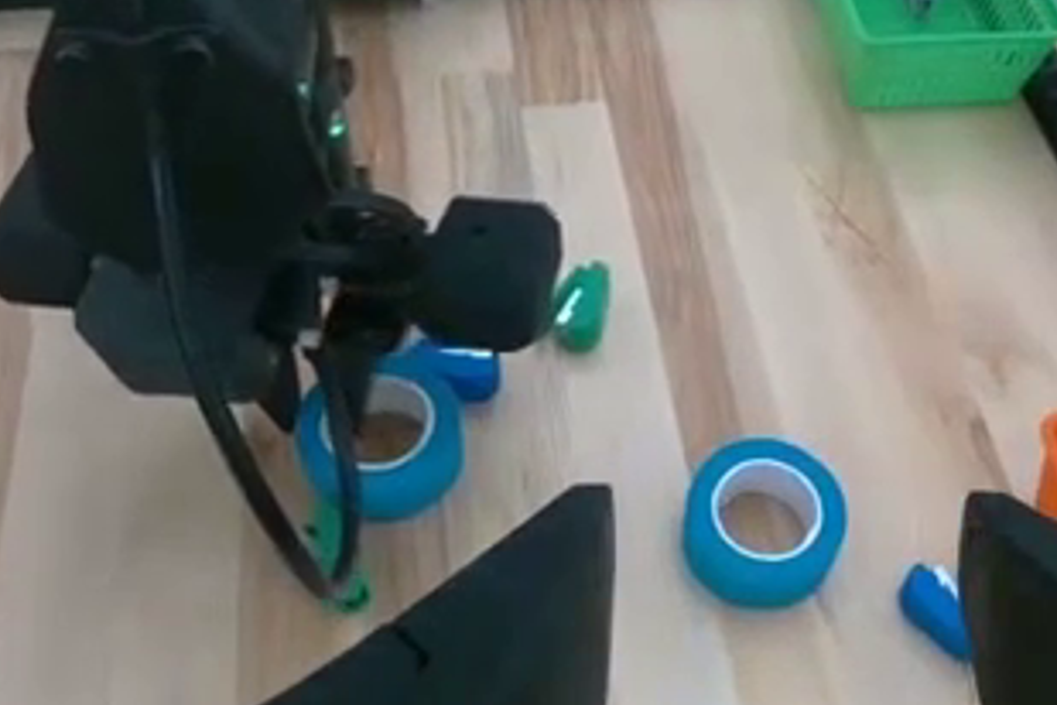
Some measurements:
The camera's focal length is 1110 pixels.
The distance between the lens and the blue tape roll at column 764, row 580 is 16 inches.
